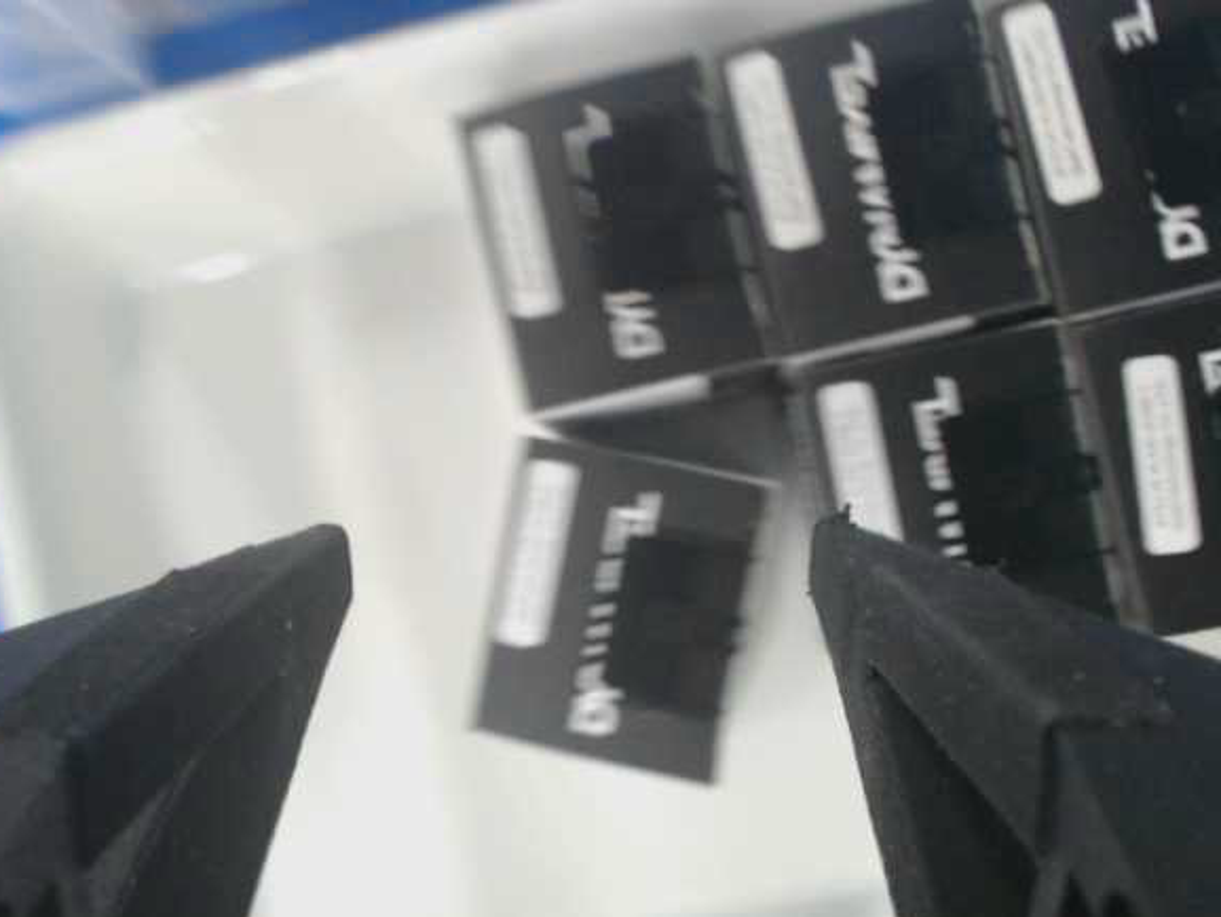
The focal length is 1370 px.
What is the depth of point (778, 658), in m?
0.302
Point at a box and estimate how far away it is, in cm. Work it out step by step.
Location: (894, 231)
Edges: (754, 208), (1012, 150)
Span in pixels = √((1012 - 754)² + (208 - 150)²) = 264 px
Physical span ≈ 4.6 cm
Depth = focal length × physical span / span in pixels = 1370 × 4.6 / 264 = 23.9 cm
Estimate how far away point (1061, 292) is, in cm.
24.0
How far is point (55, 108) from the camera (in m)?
0.317
